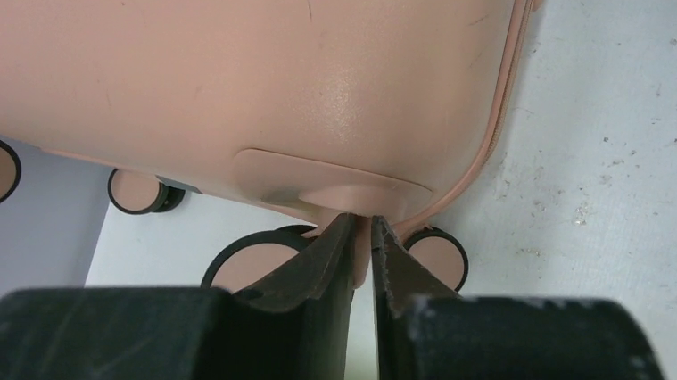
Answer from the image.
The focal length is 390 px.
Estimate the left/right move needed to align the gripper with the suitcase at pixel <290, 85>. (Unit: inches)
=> 1.0 inches left
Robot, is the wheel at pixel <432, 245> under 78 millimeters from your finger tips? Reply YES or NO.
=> NO
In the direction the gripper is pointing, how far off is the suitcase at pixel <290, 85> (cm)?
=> 2.6 centimeters
